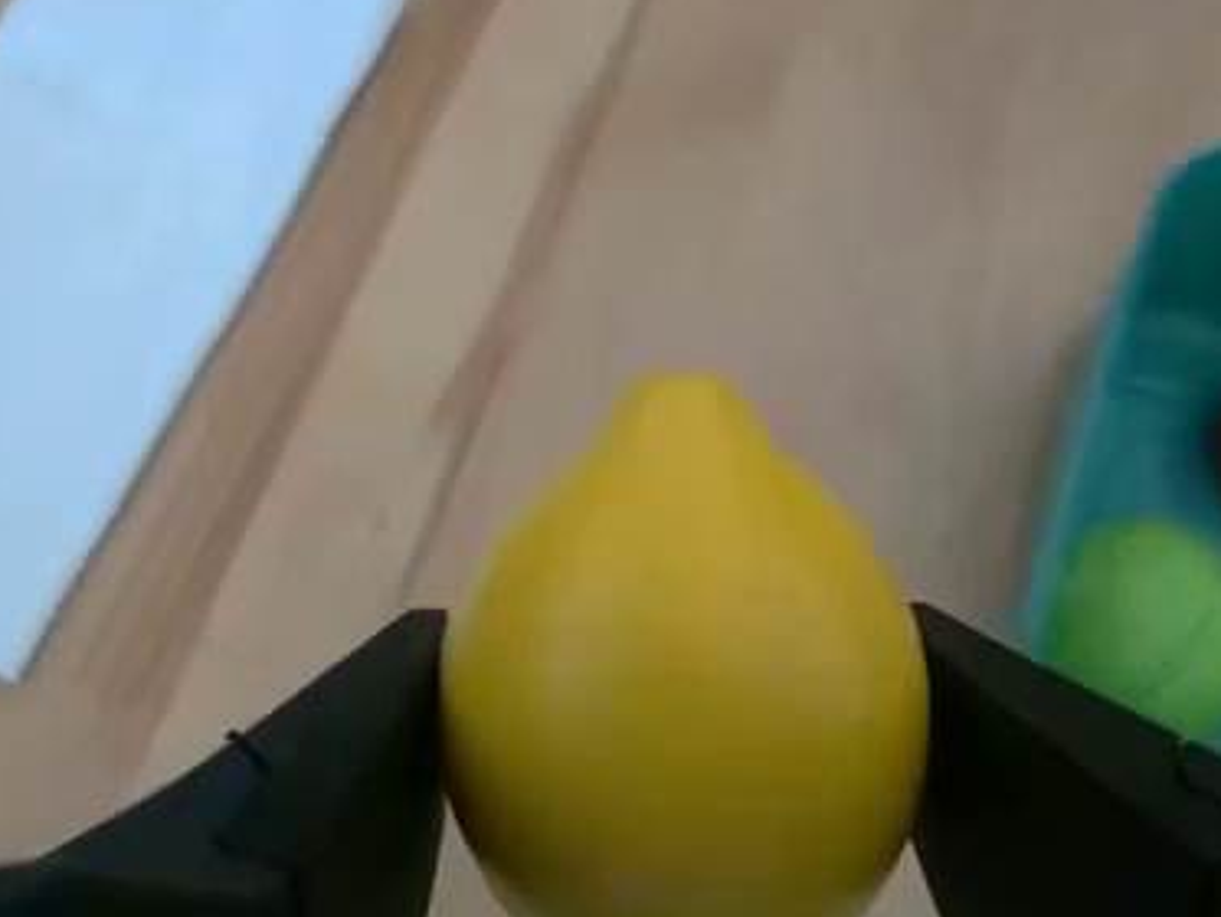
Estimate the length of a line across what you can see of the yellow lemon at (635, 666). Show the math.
True span ≈ 4.0 cm
Edge pixels: (512, 533), (859, 908)
Span in pixels = √((859 − 512)² + (908 − 533)²) = 511 px
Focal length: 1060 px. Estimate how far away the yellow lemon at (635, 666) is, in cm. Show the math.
Depth = focal length × true span ÷ span in pixels = 1060 × 4.0 ÷ 511 = 8.3 cm
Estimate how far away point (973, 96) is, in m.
0.314
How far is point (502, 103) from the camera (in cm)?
32.3
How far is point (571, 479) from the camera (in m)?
0.087
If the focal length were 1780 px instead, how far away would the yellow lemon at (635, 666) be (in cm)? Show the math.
Depth = focal length × true span ÷ span in pixels = 1780 × 4.0 ÷ 511 = 13.9 cm
